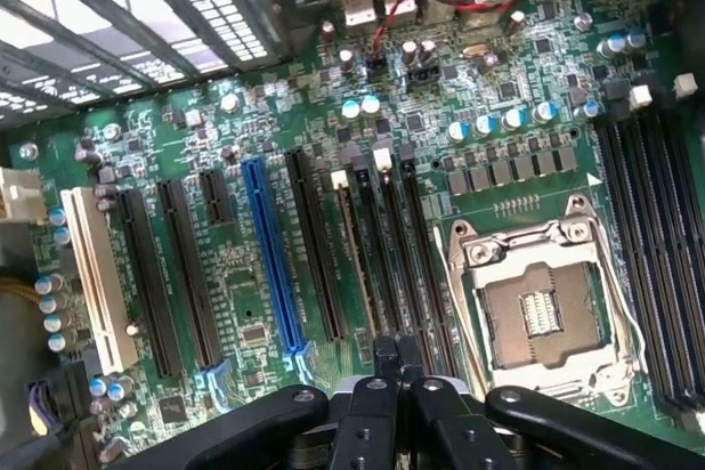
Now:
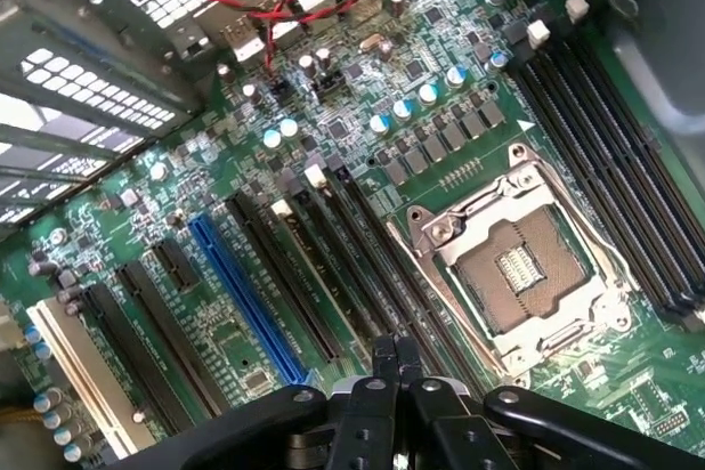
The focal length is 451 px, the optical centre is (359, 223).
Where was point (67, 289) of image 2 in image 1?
[104, 185]
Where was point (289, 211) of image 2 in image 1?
[345, 184]
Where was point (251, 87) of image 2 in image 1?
[348, 53]
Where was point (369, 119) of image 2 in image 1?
[448, 123]
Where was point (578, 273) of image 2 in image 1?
[594, 337]
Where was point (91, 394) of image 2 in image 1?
[95, 292]
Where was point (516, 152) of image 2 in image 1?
[575, 202]
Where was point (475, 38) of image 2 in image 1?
[574, 81]
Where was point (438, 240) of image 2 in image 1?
[475, 260]
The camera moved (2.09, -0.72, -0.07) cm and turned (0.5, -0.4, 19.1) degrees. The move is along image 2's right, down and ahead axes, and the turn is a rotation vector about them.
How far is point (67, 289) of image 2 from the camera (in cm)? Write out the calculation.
Same point in image 1: (104, 185)
Lens distortion: small
With the camera's turn undone = (104, 185) rotated by (-0.5, 0.4, -19.1) degrees = (110, 274)
Shift in x = 110 - 67 = 43 px
Pixels from centre = 110 - 359 = -249 px
Depth = (focal length * move right - pixels from centre * move ahead) / shift = (451 * 2.09 - (-249) * (-0.07)) / 43 = (942.59 - 17.43) / 43 = 925.16 / 43 = 21.5 cm
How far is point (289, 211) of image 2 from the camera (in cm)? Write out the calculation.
Same point in image 1: (345, 184)
Lens distortion: small
With the camera's turn undone = (345, 184) rotated by (-0.5, 0.4, -19.1) degrees = (337, 194)
Shift in x = 337 - 289 = 48 px
Pixels from centre = 337 - 359 = -22 px
Depth = (focal length * move right - pixels from centre * move ahead) / shift = (451 * 2.09 - (-22) * (-0.07)) / 48 = (942.59 - 1.54) / 48 = 941.05 / 48 = 19.6 cm
